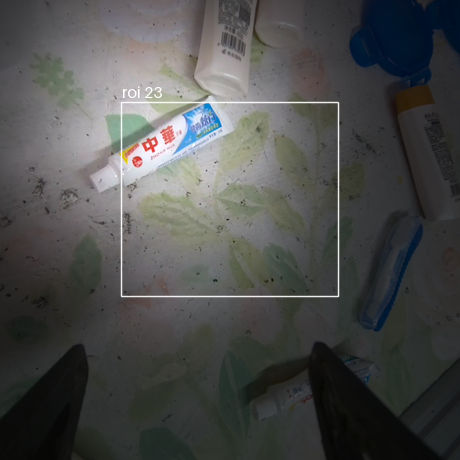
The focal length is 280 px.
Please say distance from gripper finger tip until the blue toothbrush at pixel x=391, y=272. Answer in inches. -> ~8.1 in
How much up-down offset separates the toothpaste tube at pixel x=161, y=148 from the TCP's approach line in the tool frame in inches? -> up: 1.6 in
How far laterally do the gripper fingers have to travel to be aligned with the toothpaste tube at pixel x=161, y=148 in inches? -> left: 1.0 in
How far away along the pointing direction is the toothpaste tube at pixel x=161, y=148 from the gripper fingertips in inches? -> ~4.1 in
